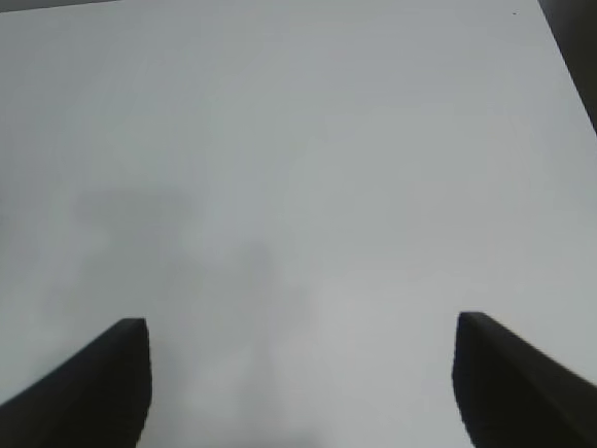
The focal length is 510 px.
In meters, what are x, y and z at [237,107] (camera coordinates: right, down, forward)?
(-0.060, -0.114, 0.501)

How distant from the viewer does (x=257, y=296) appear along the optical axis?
1.292 ft

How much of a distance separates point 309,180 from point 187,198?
0.350 ft

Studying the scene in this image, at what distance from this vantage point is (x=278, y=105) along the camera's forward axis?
1.643 ft

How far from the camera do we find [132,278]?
40.6 cm

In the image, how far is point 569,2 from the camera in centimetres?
69.6

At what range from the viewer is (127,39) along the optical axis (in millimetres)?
563

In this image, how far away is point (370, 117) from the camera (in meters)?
0.487

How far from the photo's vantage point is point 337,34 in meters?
0.554

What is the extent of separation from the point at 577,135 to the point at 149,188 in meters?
0.384

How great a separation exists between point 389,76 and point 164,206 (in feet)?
0.842

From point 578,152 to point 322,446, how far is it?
329mm

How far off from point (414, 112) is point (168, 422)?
1.436 ft

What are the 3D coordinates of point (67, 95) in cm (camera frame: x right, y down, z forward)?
(-23.5, -13.1, 52.0)

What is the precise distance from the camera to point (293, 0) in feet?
1.936

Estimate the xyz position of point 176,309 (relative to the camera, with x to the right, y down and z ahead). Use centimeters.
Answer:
(-9.2, 6.5, 39.1)

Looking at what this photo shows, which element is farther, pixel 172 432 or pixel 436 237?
pixel 436 237

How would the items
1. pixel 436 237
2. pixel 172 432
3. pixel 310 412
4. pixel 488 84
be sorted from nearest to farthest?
pixel 172 432
pixel 310 412
pixel 436 237
pixel 488 84

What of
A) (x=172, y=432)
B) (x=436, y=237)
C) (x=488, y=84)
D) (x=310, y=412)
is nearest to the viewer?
(x=172, y=432)

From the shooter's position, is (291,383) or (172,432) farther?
(291,383)

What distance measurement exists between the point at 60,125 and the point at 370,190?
30.5 centimetres

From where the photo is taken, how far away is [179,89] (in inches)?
20.42

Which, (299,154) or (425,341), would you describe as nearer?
(425,341)
